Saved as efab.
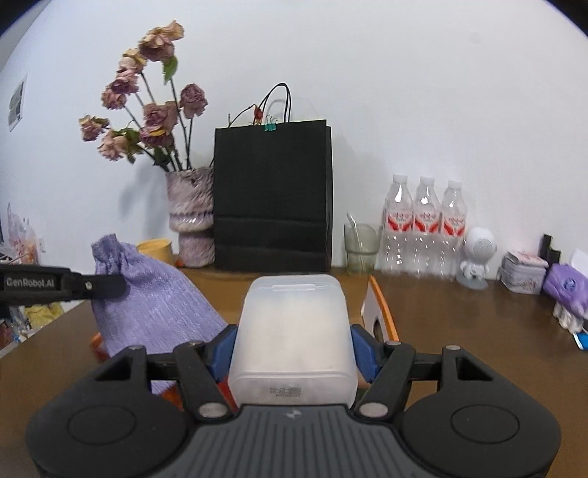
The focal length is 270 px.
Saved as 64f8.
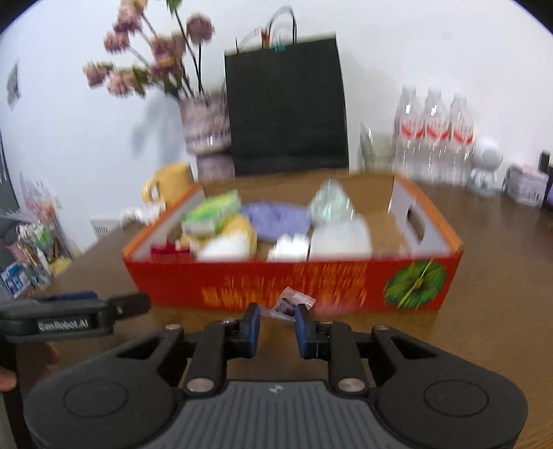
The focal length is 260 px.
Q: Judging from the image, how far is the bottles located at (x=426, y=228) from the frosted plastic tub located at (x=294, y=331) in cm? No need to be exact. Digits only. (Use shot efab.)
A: 51
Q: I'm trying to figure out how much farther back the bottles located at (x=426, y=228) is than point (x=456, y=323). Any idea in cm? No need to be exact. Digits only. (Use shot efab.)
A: 13
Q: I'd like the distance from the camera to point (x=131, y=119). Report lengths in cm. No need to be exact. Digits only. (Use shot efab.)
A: 67
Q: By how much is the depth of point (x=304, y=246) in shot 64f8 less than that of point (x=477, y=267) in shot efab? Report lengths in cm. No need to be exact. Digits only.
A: 24
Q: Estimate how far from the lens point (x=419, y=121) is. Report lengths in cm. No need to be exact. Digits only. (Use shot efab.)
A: 51
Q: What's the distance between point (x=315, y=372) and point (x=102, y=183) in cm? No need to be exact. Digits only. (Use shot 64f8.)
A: 117
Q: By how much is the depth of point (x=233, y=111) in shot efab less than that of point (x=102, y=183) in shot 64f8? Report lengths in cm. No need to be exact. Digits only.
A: 33
